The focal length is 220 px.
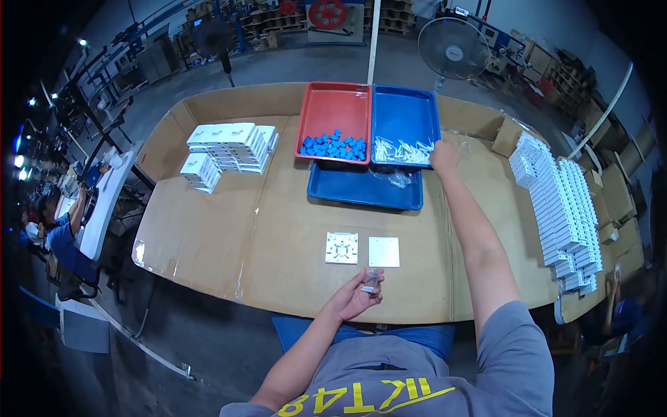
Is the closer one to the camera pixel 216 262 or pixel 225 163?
pixel 216 262

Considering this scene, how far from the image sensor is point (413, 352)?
0.387m

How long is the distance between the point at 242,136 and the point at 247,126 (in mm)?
45

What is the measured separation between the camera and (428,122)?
67.3 centimetres

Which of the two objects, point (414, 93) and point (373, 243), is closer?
point (373, 243)

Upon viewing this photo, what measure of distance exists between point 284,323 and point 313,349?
0.153 m

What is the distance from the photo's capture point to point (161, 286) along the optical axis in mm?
1105

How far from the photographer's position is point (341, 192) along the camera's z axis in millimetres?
650

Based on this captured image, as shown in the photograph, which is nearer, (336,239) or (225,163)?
(336,239)

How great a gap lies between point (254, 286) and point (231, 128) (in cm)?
48.7

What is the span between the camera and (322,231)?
1.991 ft

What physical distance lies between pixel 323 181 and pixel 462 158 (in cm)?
56.1

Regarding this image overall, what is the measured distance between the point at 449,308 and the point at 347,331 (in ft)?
0.961

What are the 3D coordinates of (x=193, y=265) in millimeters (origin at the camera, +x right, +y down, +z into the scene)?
(-469, 164, 562)

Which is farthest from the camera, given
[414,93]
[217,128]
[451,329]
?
[414,93]

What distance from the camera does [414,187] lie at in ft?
2.187

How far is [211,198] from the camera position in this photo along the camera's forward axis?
66.4 centimetres

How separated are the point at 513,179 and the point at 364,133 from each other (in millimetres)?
689

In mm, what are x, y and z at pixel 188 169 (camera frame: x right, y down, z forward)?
(-502, -149, 571)

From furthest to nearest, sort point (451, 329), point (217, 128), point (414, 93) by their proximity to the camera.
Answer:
point (414, 93) > point (217, 128) > point (451, 329)

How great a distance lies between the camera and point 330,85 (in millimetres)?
697

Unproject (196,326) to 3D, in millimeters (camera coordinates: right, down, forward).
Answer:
(-969, 758, 1064)

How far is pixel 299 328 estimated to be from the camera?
52.2 cm
